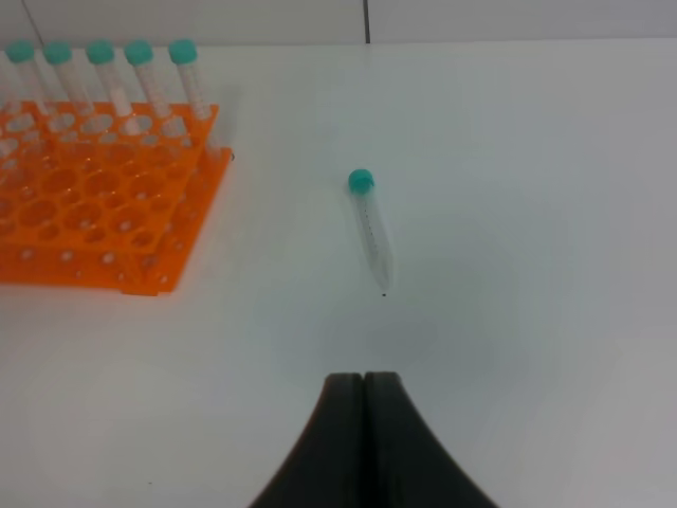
point-to-point distance the test tube @ (x=99, y=52)–the cap @ (x=182, y=50): 8.6 centimeters
true width of the cap @ (x=182, y=50): 2.0 centimeters
camera depth of the test tube @ (x=99, y=52): 54.3 centimeters
